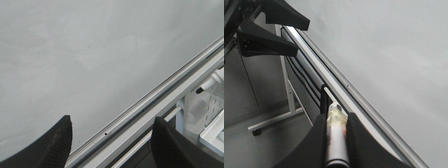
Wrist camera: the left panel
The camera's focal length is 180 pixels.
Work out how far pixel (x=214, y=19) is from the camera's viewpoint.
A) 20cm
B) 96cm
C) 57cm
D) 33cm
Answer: D
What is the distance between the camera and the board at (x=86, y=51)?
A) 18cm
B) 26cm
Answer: A
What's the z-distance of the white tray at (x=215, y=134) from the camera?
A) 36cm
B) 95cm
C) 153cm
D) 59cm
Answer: D
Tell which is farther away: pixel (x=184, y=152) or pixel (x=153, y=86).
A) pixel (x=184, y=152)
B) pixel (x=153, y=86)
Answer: B
